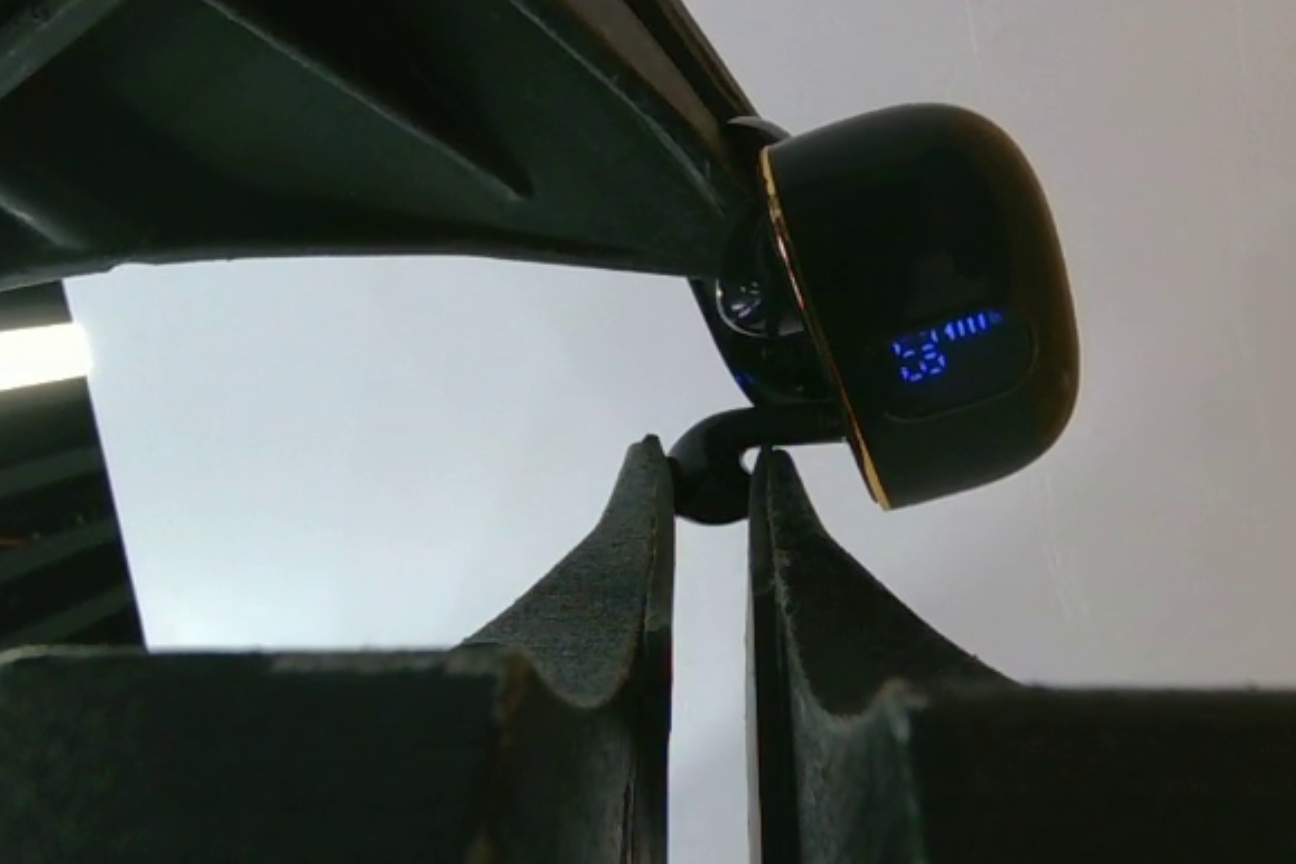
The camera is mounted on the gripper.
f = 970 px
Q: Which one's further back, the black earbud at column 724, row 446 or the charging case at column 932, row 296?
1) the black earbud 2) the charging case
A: 1
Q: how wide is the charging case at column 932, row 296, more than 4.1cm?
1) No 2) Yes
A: 1
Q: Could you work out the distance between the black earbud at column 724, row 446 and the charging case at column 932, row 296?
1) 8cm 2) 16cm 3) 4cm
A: 3
